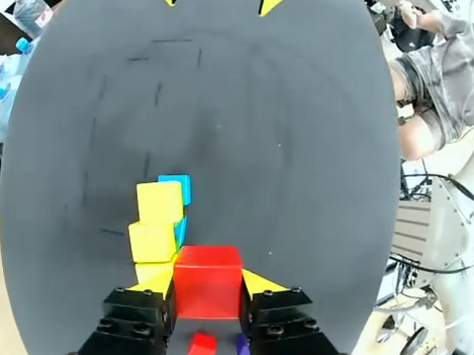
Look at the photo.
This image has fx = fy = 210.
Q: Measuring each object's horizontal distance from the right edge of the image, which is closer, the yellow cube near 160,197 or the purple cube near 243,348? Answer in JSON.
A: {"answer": "the purple cube"}
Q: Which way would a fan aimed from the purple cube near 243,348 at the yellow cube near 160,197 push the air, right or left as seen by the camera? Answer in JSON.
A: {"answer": "left"}
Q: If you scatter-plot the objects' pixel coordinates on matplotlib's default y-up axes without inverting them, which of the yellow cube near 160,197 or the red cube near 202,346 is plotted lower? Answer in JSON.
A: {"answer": "the yellow cube"}
